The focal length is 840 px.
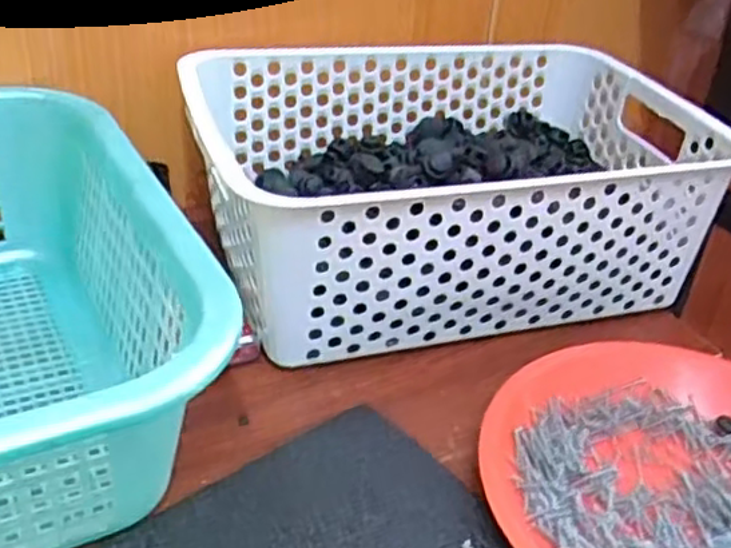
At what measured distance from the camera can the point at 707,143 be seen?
1.656 ft

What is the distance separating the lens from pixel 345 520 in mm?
364

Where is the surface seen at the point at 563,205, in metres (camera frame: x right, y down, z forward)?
(0.104, -0.036, 0.439)

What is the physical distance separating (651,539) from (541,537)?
0.052m

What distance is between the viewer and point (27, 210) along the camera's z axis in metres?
0.512

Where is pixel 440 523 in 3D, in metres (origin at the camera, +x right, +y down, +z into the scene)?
(0.033, 0.109, 0.365)

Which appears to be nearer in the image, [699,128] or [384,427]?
[384,427]

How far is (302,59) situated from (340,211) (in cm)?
19.8

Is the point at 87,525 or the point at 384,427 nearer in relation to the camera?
the point at 87,525

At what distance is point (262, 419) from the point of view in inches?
16.91

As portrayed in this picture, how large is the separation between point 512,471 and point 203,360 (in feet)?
0.525

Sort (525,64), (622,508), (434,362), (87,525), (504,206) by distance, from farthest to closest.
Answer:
(525,64)
(434,362)
(504,206)
(622,508)
(87,525)

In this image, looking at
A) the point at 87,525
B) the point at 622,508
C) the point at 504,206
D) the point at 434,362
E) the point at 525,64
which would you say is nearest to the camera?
the point at 87,525

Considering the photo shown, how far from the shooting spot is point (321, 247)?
40.7 centimetres

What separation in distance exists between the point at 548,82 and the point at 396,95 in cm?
12.0

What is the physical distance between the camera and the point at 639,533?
36.8cm

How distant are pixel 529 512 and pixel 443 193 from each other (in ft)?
0.510

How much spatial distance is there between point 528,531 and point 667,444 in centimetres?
11.5

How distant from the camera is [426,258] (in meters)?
0.430

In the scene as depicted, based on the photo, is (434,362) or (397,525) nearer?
(397,525)

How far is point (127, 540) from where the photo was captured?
35.1 centimetres

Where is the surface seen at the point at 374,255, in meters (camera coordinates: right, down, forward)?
(0.005, -0.009, 0.419)

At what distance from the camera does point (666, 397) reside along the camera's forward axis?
0.446 meters
